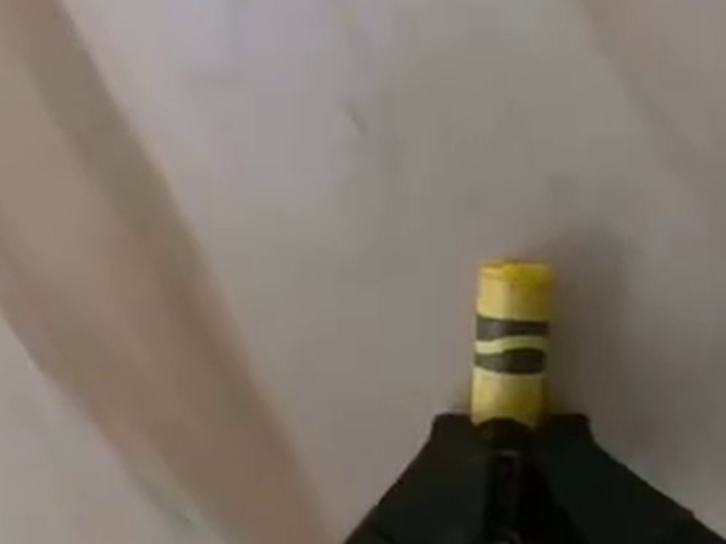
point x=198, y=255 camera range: 3.9 in
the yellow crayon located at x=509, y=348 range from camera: 3.6 in
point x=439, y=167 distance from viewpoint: 3.7 in
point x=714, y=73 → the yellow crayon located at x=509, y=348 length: 1.5 in
